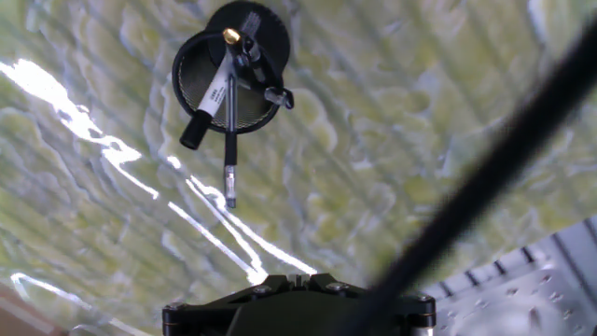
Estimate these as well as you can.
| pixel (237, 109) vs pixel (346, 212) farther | Pixel (346, 212) |
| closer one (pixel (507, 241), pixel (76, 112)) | Pixel (76, 112) |
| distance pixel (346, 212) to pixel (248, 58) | 0.28 m |
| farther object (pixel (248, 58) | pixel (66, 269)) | Pixel (66, 269) |
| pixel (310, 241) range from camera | 0.57 m |
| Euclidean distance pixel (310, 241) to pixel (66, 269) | 0.37 m |
